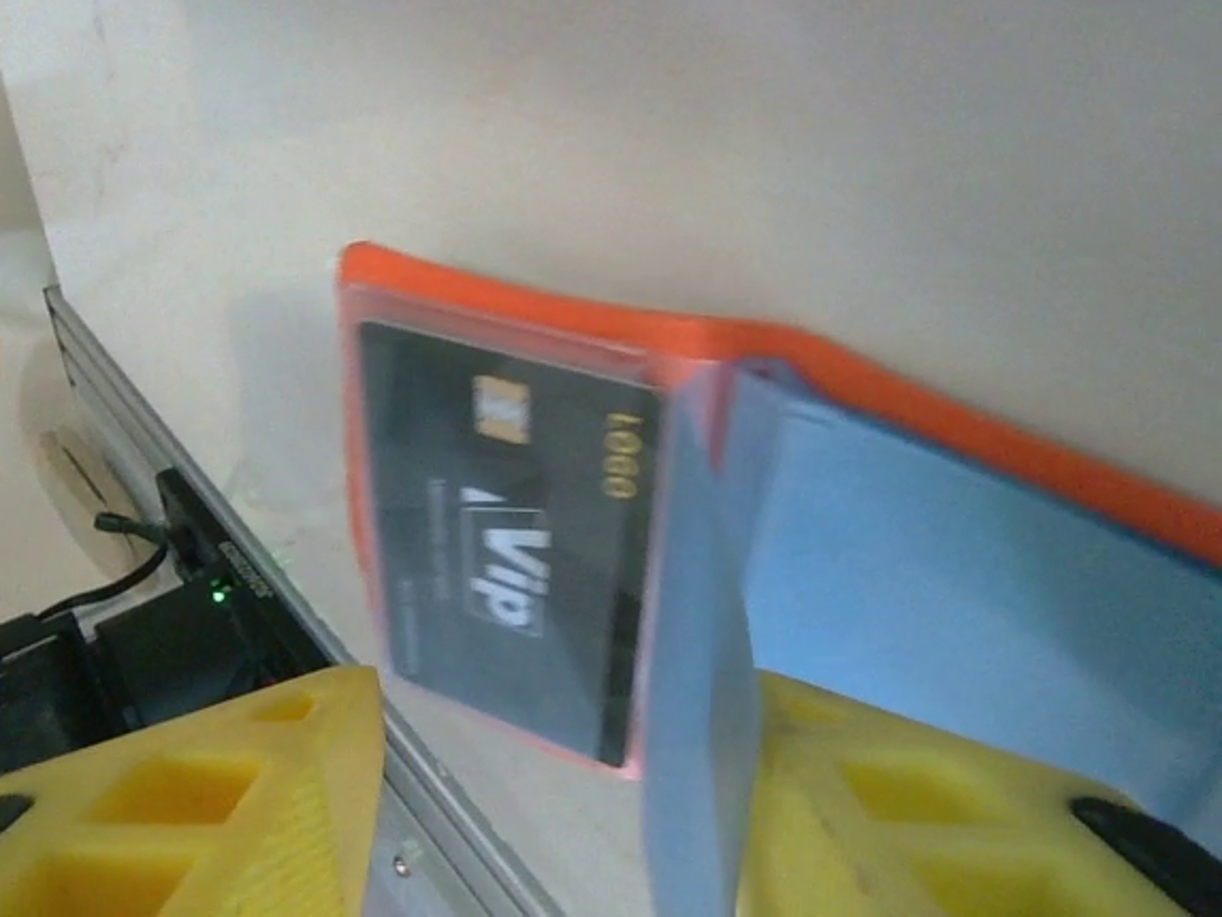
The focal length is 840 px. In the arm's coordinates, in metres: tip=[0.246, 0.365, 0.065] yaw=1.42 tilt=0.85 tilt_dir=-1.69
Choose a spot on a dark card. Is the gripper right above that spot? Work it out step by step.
Dark card: at (512, 468)
Going straight down, the gripper lands at: (783, 544)
Error right in the image ≈ -0.040 m
Error up in the image ≈ 0.000 m
Image right, in the arm's axes = (cos(yaw), sin(yaw)) = (cos(1.42), sin(1.42)) = (0.150, 0.989)
Image up, in the arm's axes = (-sin(yaw), cos(yaw)) = (-0.989, 0.150)
Move = error right * image right + error up * image up = -0.040 * (0.150, 0.989) + 0.000 * (-0.989, 0.150) = (-0.006, -0.040) m
Target = tip + move = (0.246, 0.365) + (-0.006, -0.040) = (0.240, 0.325) m
Length of the move = sqrt((-0.006)^2 + (-0.040)^2) = 0.040 m
Lined up (within 0.02 m)? 0.040 >= 0.02, so no
